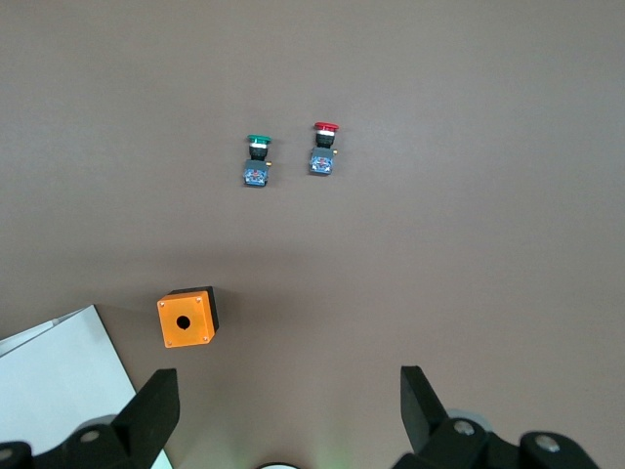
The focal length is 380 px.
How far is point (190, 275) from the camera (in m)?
0.65
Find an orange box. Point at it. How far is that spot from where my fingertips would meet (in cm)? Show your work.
Where the fingertips would meet: pixel (290, 373), depth: about 16.4 cm
Orange box: pixel (187, 312), depth: about 59.5 cm
Forward = object depth - fingertip depth = 59.5 - 16.4 = 43.1 cm
Right of the fingertips: about -18.9 cm
Down from the fingertips: about 6.0 cm
Distance = sqrt(forward^2 + right^2 + down^2) = sqrt(43.1^2 + (-18.9)^2 + 6.0^2) = 47.4 cm
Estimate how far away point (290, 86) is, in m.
0.60
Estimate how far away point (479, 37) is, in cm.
59.0
